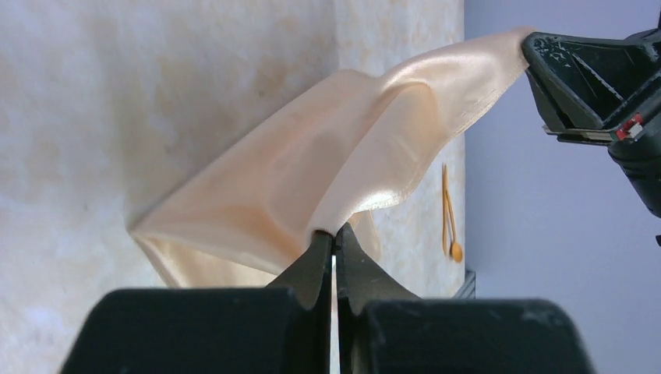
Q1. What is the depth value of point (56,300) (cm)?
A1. 20 cm

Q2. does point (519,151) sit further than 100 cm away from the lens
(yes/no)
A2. no

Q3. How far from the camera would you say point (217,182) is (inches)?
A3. 10 in

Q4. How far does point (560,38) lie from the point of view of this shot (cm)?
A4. 23 cm

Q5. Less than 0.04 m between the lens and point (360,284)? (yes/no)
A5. no

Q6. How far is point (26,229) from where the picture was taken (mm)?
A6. 186 mm

